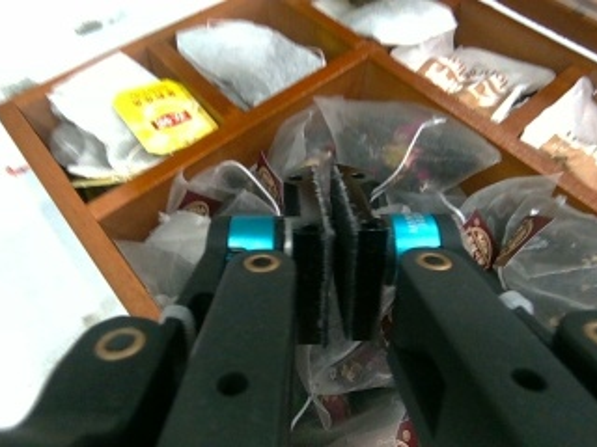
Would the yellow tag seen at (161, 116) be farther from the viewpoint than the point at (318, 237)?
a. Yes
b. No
a
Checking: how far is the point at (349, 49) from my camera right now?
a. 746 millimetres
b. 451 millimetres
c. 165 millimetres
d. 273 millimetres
c
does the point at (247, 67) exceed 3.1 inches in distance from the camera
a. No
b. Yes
b
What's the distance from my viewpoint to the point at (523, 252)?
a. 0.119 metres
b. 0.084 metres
a
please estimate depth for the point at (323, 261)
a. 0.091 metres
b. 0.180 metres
a
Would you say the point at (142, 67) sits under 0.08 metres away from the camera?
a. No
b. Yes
a
